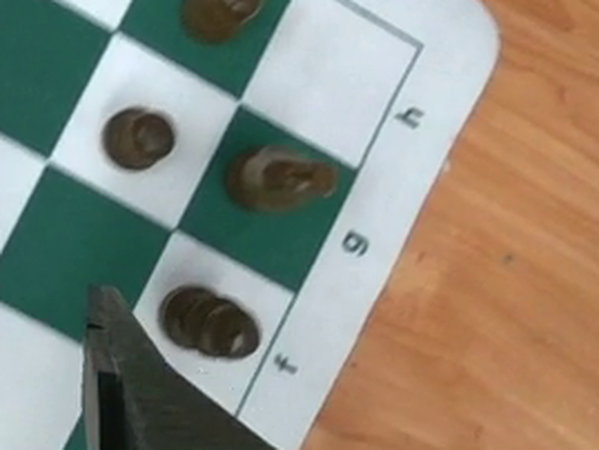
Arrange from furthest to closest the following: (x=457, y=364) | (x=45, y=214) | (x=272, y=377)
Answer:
(x=457, y=364) > (x=272, y=377) > (x=45, y=214)

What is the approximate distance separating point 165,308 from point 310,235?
4.4 cm

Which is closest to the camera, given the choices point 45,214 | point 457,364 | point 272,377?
point 45,214

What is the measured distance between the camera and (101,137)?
0.24 m

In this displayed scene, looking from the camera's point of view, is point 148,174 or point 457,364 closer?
point 148,174

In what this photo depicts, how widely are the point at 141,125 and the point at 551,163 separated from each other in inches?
4.72

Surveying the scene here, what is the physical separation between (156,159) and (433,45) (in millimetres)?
85

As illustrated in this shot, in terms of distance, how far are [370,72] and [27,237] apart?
0.330 feet

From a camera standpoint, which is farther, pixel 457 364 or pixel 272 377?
pixel 457 364

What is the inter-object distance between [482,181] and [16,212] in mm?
127

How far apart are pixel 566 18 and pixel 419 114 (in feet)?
0.17

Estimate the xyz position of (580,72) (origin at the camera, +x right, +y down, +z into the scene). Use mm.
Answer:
(75, -43, 289)

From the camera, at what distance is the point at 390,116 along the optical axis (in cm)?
26.6

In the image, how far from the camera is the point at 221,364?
0.827 ft

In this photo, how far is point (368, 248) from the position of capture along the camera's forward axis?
0.871 feet

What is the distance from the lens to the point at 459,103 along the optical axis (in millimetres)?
273

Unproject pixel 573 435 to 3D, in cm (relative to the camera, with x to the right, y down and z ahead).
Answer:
(7.3, 5.8, 29.3)

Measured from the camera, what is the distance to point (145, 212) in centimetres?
24.2

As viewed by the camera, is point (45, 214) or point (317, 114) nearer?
point (45, 214)

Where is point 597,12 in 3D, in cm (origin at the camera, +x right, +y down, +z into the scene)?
(8.0, -5.9, 29.0)

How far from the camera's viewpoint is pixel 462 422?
0.28 m

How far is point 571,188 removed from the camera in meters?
0.29

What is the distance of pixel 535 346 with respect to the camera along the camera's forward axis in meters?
0.29
